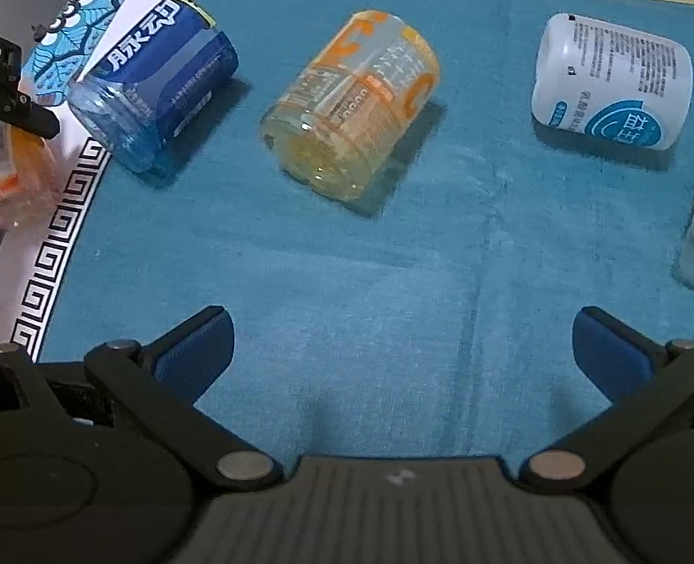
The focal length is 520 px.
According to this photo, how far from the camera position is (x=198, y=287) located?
0.865ft

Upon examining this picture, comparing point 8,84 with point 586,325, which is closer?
point 586,325

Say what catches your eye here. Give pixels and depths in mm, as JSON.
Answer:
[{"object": "teal cloth", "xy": [392, 261], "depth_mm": 254}]

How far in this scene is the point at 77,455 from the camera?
0.195ft

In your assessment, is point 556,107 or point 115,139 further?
point 115,139

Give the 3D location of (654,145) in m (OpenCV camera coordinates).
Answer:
(0.156, -0.064, 0.230)

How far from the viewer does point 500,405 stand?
22.6 centimetres

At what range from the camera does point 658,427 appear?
0.064 meters

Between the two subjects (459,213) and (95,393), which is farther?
(459,213)

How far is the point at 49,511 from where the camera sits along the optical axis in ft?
0.163

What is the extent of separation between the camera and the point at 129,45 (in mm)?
247

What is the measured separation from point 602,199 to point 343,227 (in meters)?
0.134

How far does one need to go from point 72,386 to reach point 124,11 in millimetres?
360

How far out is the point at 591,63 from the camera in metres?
0.211

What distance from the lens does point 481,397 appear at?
229 mm

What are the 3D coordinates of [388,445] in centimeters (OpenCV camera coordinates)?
(1.7, 7.3, 22.8)

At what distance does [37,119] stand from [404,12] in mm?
233

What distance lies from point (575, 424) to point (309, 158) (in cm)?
17.3
